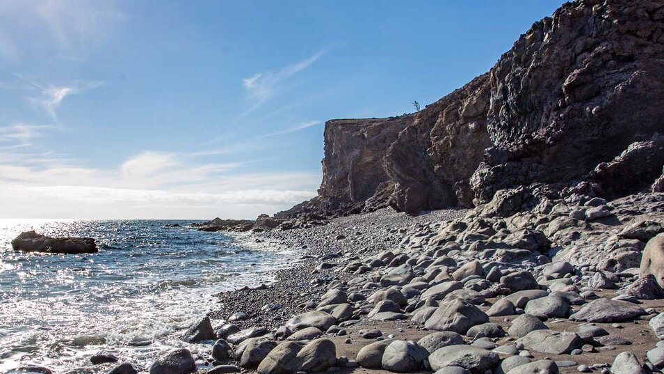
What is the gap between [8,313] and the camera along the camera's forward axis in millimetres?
9340

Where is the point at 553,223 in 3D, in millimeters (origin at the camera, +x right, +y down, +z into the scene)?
(5815, 1020, 12765)

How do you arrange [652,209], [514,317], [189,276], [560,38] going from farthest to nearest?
[560,38]
[189,276]
[652,209]
[514,317]

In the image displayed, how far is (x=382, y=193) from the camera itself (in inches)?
1975

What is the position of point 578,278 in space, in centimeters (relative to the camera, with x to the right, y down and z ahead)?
(429, 165, 843)

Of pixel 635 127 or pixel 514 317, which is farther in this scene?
pixel 635 127

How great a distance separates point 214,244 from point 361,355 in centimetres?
3228

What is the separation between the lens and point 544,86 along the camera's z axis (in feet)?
66.5

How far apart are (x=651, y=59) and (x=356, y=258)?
1213 centimetres

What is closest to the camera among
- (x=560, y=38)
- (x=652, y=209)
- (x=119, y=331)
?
(x=119, y=331)

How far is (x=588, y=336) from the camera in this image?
16.9 feet

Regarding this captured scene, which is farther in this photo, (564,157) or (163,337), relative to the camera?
(564,157)

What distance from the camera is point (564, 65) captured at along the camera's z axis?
19577mm

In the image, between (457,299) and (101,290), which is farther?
(101,290)

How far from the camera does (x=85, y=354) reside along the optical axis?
654 centimetres

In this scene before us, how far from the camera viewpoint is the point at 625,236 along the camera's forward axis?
9658mm

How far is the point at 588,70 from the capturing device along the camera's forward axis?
18.1m

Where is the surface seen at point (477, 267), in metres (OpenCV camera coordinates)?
(2.98, 1.71, 9.74)

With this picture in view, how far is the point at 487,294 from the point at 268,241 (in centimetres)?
3099

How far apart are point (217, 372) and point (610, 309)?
500cm

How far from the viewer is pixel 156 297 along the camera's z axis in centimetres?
1179

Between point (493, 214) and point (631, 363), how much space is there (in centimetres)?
1398

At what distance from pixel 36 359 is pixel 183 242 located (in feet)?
115
